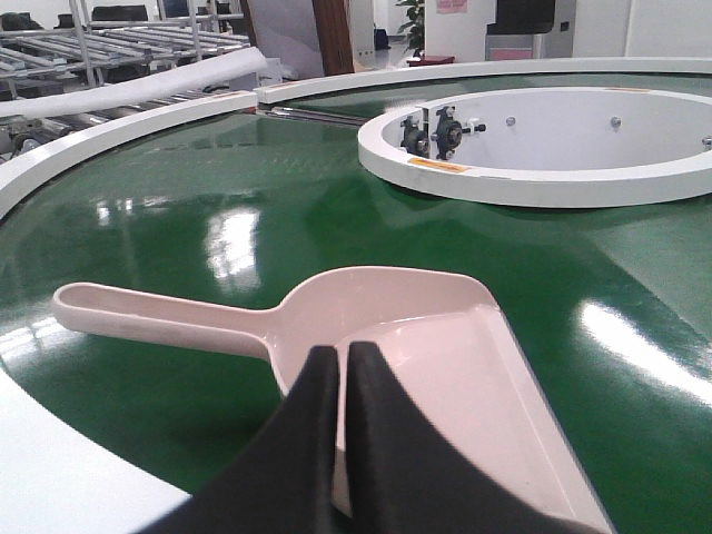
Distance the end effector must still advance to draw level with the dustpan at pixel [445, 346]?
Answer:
Roughly 243 mm ahead of the tips.
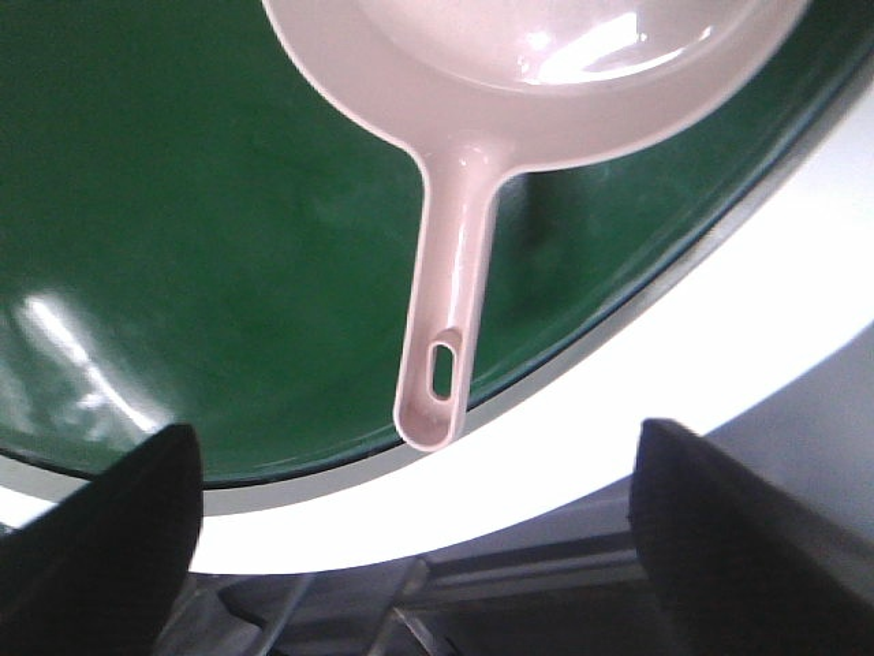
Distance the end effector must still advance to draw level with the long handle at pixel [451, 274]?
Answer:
Roughly 160 mm ahead of the tips.
